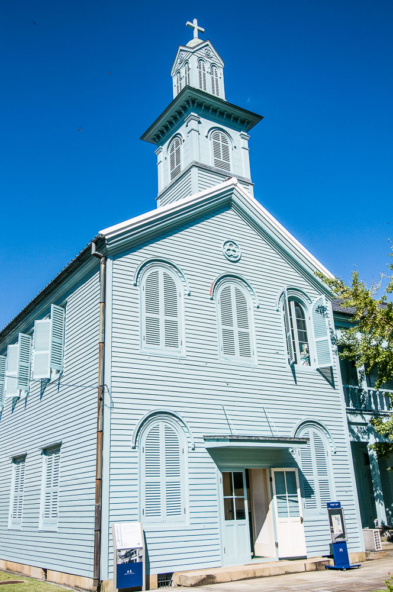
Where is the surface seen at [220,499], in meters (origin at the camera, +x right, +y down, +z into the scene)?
(0.61, 5.19, 13.77)

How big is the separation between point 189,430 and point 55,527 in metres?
4.44

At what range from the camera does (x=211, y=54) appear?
79.6 ft

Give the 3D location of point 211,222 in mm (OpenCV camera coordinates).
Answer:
(465, -2251, 16672)

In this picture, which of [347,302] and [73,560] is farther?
[347,302]

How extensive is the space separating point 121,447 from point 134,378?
1691 millimetres

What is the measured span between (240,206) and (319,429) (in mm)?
7483

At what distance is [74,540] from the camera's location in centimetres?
1288

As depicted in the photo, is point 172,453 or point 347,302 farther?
point 347,302

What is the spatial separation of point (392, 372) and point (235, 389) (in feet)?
20.1

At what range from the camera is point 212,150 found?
69.7 ft

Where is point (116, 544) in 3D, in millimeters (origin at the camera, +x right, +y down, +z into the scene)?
(-1703, 5284, 11492)

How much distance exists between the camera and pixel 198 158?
67.5ft

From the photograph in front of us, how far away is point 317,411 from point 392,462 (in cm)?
752

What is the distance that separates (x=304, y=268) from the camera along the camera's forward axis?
18.4 metres

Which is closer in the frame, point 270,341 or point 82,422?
point 82,422

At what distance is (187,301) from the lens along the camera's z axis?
15117 mm

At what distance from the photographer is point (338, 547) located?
14.3m

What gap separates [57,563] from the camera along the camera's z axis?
45.2 ft

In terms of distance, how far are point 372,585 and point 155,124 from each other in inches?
724

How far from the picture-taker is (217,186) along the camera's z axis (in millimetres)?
16969
